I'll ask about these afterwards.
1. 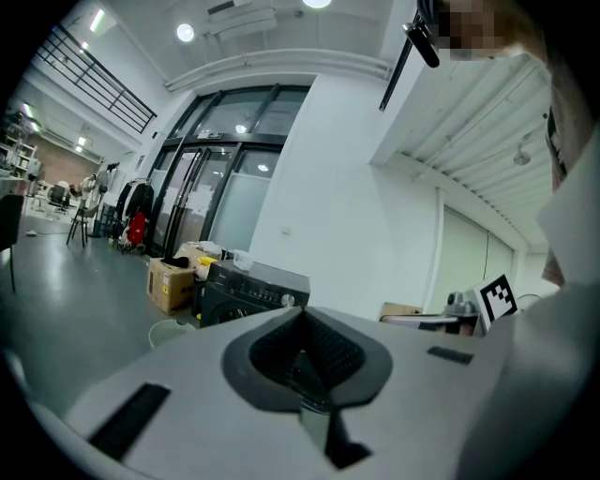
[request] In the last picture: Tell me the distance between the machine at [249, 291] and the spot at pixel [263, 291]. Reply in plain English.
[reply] Close to 0.08 meters.
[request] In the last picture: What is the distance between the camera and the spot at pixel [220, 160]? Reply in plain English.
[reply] I'd say 2.11 meters.
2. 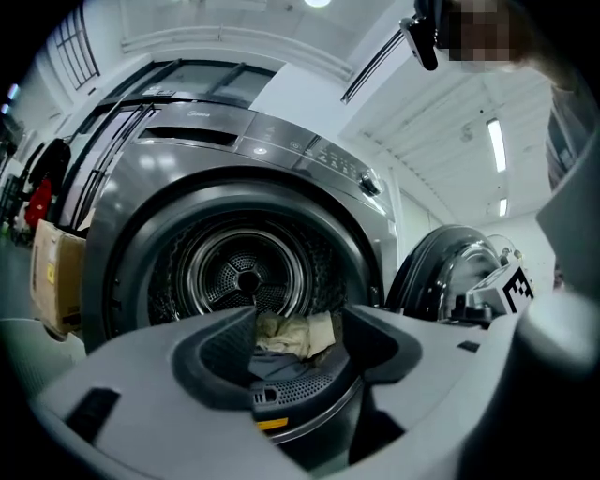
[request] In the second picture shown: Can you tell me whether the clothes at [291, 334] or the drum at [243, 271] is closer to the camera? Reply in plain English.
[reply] That would be the clothes.
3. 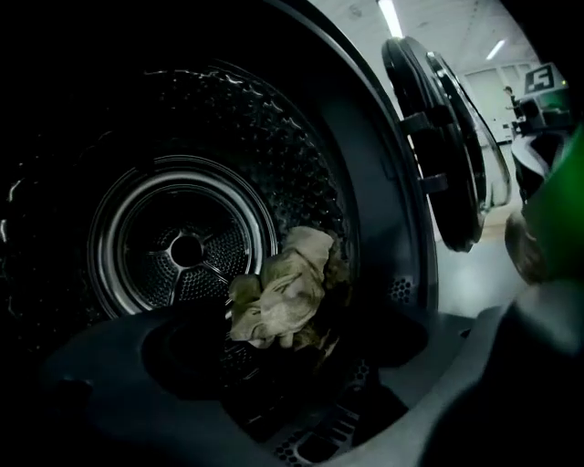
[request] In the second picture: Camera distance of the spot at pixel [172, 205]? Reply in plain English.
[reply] 0.14 meters or so.
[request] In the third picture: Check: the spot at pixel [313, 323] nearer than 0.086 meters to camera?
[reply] no
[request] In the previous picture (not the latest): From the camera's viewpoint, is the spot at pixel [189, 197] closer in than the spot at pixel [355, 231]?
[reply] yes
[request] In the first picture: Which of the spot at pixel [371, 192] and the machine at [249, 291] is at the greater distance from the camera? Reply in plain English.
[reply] The spot at pixel [371, 192] is the more distant one.
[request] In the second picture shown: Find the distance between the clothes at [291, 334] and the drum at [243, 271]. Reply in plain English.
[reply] Looks like 0.33 meters.
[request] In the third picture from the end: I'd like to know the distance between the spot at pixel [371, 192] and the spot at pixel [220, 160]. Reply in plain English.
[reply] Roughly 2.45 meters in a straight line.
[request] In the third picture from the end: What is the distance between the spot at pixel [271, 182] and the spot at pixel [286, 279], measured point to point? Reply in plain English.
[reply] Around 1.26 meters, point to point.
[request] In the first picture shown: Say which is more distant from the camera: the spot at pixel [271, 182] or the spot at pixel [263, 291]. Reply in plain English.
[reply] That would be the spot at pixel [271, 182].
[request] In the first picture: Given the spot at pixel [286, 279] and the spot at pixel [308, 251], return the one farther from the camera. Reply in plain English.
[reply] The more distant is the spot at pixel [308, 251].
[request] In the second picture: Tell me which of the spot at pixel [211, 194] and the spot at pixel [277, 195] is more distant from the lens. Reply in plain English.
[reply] The spot at pixel [277, 195] is further away.
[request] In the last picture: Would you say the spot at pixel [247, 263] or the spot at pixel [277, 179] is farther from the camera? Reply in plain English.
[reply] The spot at pixel [247, 263], by depth.
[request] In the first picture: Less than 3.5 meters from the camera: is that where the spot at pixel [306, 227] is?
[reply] yes
